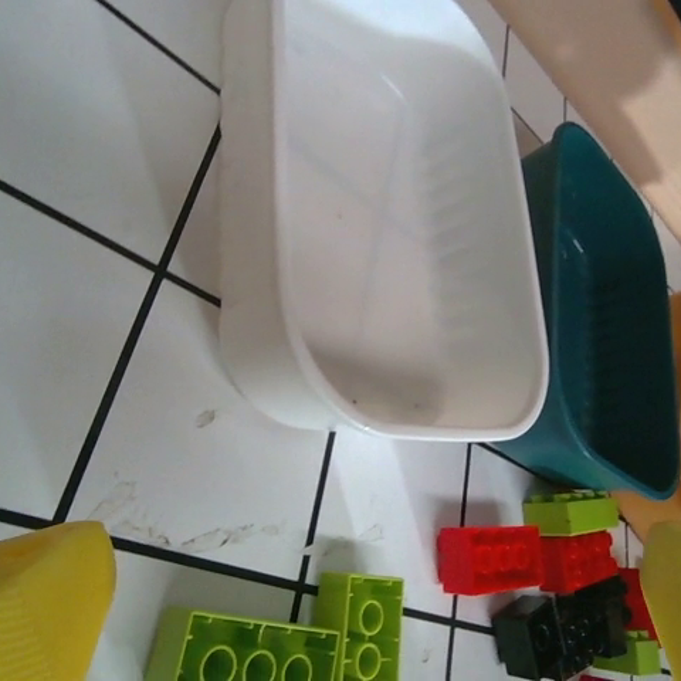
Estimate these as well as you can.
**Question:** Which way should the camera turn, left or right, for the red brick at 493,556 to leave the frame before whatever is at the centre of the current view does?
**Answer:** Left.

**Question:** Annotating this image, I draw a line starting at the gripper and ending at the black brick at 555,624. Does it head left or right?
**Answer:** Right.

